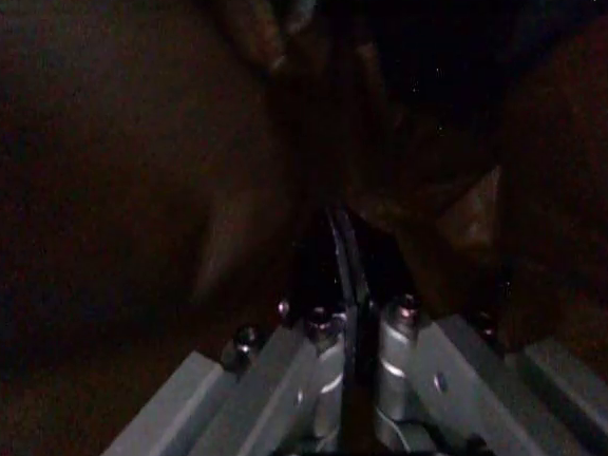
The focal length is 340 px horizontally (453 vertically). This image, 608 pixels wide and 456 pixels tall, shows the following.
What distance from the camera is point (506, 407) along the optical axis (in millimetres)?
62

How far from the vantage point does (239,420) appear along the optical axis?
0.205 ft

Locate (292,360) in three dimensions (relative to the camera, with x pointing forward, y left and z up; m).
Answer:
(0.074, 0.002, -0.021)

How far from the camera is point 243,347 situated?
82 mm

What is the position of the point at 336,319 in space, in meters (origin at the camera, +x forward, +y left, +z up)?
(0.088, -0.008, -0.017)

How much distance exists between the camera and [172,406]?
7.0 cm

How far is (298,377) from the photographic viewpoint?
7.5 centimetres

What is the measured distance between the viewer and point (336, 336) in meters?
0.084

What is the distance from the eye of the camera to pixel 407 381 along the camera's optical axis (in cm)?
9.1

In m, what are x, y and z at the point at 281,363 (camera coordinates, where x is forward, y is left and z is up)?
(0.073, 0.005, -0.022)

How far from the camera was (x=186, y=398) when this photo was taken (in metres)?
0.071

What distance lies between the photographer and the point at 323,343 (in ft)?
0.271
